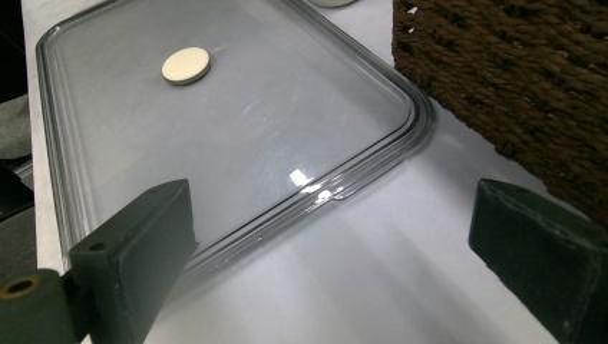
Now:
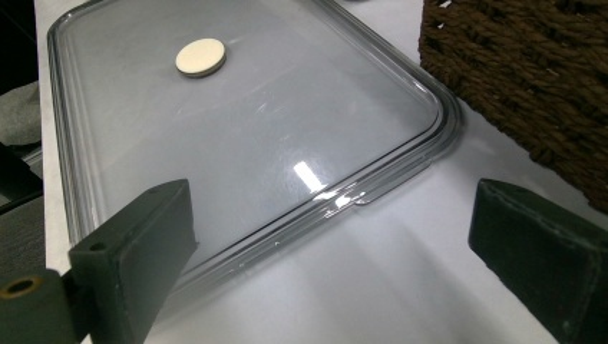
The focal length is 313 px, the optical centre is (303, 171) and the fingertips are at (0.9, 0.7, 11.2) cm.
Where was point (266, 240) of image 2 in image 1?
[249, 235]
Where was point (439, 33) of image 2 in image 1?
[409, 37]
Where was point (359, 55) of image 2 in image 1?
[337, 59]
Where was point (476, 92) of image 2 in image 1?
[445, 91]
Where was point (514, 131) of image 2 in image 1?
[479, 126]
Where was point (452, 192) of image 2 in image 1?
[425, 185]
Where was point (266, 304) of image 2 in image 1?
[250, 297]
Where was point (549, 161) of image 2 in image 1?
[511, 153]
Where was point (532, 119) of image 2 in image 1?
[494, 114]
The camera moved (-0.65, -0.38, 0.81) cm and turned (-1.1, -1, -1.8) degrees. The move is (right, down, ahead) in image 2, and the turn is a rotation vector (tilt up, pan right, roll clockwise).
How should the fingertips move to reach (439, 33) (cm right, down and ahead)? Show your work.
In image 1: (409, 37)
Lens distortion: small
Corrected for the turn = (409, 37) rotated by (1.1, 1, 1.8) degrees = (420, 33)
Parallax in x = 420 - 439 = -19 px
Pixels from centre = 420 - 303 = 117 px
Depth = (focal length * move right - pixels from centre * move ahead) / parallax = (313 * (-0.65) - 117 * 0.81) / (-19) = (-203.45 - 94.77) / (-19) = -298.22 / (-19) = 15.7 cm
Right of the camera = (x - centre x) * depth / focal length = (439 - 303) * 15.7 / 313 = 6.8 cm
Down from the camera = (y - centre y) * depth / focal length = (33 - 171) * 15.7 / 313 = -6.9 cm
Offset = (right, down, depth) - fingertips = (6.8, -6.9, 15.7) - (0.9, 0.7, 11.2) = (5.9, -7.6, 4.5) cm
If I closed now, would that point be between the fingertips? no
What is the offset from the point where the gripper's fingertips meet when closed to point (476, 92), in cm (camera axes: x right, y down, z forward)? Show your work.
In image 1: (445, 91)
Lens distortion: small
Corrected for the turn = (445, 91) rotated by (1.1, 1, 1.8) degrees = (455, 89)
Parallax in x = 455 - 476 = -21 px
Pixels from centre = 455 - 303 = 152 px
Depth = (focal length * move right - pixels from centre * move ahead) / parallax = (313 * (-0.65) - 152 * 0.81) / (-21) = (-203.45 - 123.12) / (-21) = -326.57 / (-21) = 15.6 cm
Right of the camera = (x - centre x) * depth / focal length = (476 - 303) * 15.6 / 313 = 8.6 cm
Down from the camera = (y - centre y) * depth / focal length = (92 - 171) * 15.6 / 313 = -3.9 cm
Offset = (right, down, depth) - fingertips = (8.6, -3.9, 15.6) - (0.9, 0.7, 11.2) = (7.7, -4.6, 4.4) cm
If I closed now, would that point be between the fingertips? no
